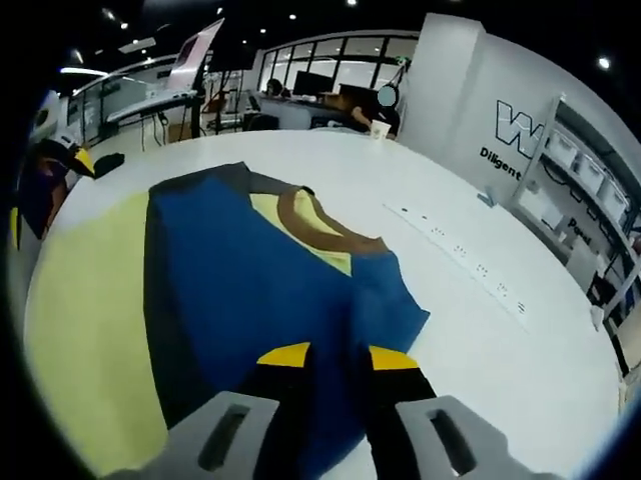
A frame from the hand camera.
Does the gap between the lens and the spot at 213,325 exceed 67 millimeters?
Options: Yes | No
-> Yes
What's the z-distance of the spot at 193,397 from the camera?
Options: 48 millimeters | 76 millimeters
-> 76 millimeters
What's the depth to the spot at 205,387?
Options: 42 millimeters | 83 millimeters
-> 83 millimeters
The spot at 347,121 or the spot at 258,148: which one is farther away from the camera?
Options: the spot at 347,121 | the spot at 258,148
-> the spot at 347,121
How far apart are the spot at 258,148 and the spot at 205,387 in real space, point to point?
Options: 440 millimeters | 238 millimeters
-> 440 millimeters
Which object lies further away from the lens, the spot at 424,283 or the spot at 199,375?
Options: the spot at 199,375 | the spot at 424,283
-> the spot at 424,283
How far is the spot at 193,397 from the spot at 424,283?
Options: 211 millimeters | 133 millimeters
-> 211 millimeters
